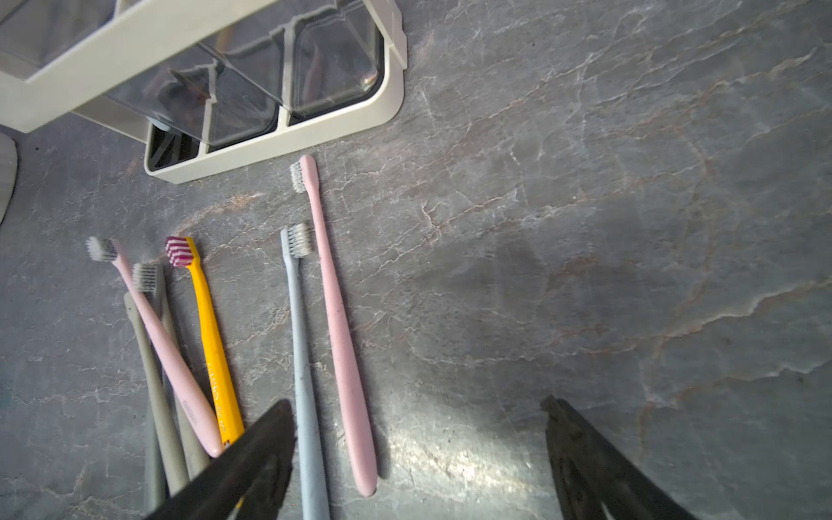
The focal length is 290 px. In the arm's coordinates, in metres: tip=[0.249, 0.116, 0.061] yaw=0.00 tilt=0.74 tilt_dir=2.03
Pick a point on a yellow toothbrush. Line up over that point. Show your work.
Yellow toothbrush: at (180, 248)
Where the gripper would land: (459, 384)
Gap right in the image ≈ -0.206 m
Gap up in the image ≈ 0.074 m
Image right, in the arm's axes = (cos(yaw), sin(yaw)) = (cos(0.00), sin(0.00)) = (1.000, 0.000)
Image up, in the arm's axes = (-sin(yaw), cos(yaw)) = (0.000, 1.000)
Move = gap right × image right + gap up × image up = -0.206 × (1.000, 0.000) + 0.074 × (0.000, 1.000) = (-0.206, 0.074) m
New position = tip + move = (0.249, 0.116) + (-0.206, 0.074) = (0.043, 0.190) m
Length of the move = √((-0.206)² + 0.074²) = 0.219 m
Already lined up (within 0.02 m)? 0.219 ≥ 0.02, so no
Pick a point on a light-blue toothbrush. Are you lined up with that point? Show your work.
Light-blue toothbrush: at (296, 239)
Where the gripper would land: (459, 384)
Gap right in the image ≈ -0.102 m
Gap up in the image ≈ 0.073 m
Image right, in the arm's axes = (cos(yaw), sin(yaw)) = (cos(0.00), sin(0.00)) = (1.000, 0.000)
Image up, in the arm's axes = (-sin(yaw), cos(yaw)) = (0.000, 1.000)
Move = gap right × image right + gap up × image up = -0.102 × (1.000, 0.000) + 0.073 × (0.000, 1.000) = (-0.102, 0.073) m
New position = tip + move = (0.249, 0.116) + (-0.102, 0.073) = (0.147, 0.189) m
Length of the move = √((-0.102)² + 0.073²) = 0.125 m
Lined up (within 0.02 m)? 0.125 ≥ 0.02, so no
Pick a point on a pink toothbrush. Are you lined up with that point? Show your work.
Pink toothbrush: at (304, 170)
Where the gripper would land: (459, 384)
Gap right in the image ≈ -0.097 m
Gap up in the image ≈ 0.115 m
Image right, in the arm's axes = (cos(yaw), sin(yaw)) = (cos(0.00), sin(0.00)) = (1.000, 0.000)
Image up, in the arm's axes = (-sin(yaw), cos(yaw)) = (0.000, 1.000)
Move = gap right × image right + gap up × image up = -0.097 × (1.000, 0.000) + 0.115 × (0.000, 1.000) = (-0.097, 0.115) m
New position = tip + move = (0.249, 0.116) + (-0.097, 0.115) = (0.152, 0.231) m
Length of the move = √((-0.097)² + 0.115²) = 0.150 m
Lined up (within 0.02 m)? 0.150 ≥ 0.02, so no
